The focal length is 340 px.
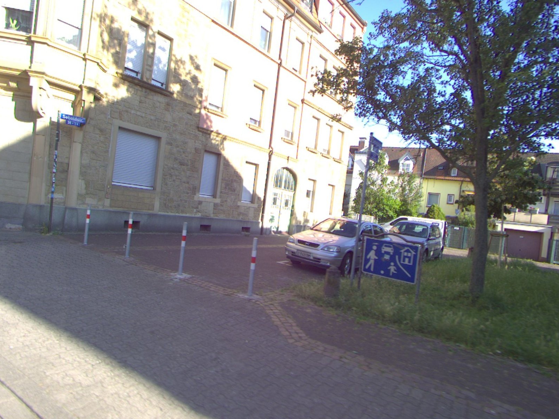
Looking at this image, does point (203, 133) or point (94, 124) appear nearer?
point (94, 124)

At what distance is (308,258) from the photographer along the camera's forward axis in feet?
28.0

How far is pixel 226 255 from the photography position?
10057 mm

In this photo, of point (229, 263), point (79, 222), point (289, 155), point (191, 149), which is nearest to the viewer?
point (229, 263)

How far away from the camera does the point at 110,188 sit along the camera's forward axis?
1082 centimetres

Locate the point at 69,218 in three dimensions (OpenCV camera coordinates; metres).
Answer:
(-6.16, 0.24, 9.84)

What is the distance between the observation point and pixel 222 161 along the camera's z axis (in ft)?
47.4

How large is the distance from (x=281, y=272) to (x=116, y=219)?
237 inches

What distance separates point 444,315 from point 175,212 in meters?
9.67

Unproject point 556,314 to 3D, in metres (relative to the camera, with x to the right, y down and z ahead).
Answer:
(5.30, 1.94, 6.79)

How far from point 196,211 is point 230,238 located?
1.72 metres

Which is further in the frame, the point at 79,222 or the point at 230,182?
the point at 230,182

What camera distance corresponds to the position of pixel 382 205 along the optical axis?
87.1 ft

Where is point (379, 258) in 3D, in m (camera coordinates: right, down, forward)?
(1.82, 0.86, 6.35)

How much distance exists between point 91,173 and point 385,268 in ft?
29.2

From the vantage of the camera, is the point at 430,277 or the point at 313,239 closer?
the point at 313,239

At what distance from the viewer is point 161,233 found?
12358 mm

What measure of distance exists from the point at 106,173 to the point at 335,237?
735 centimetres

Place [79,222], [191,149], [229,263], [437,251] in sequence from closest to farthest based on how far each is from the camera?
[229,263], [79,222], [191,149], [437,251]

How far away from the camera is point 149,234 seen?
11972 mm

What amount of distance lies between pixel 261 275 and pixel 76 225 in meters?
6.05

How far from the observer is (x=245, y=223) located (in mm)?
15809

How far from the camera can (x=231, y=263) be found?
29.5 feet
